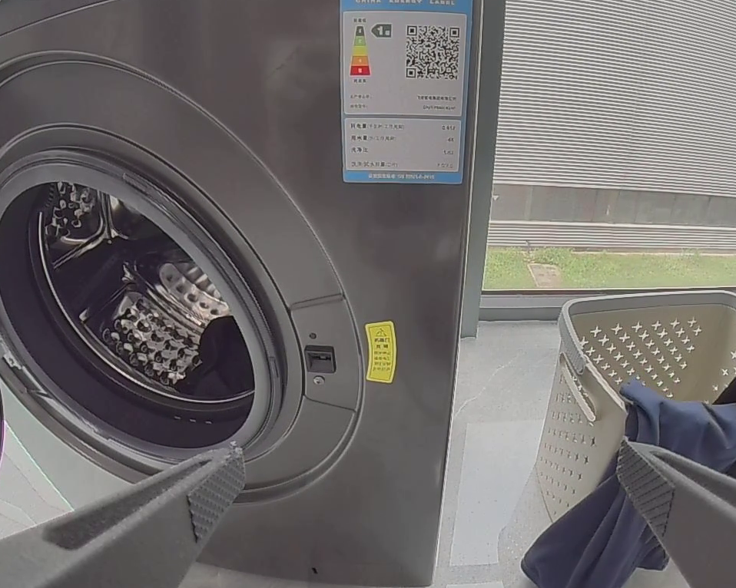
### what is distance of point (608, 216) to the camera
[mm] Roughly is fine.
993

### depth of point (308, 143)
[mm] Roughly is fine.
209

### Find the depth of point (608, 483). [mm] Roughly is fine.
361

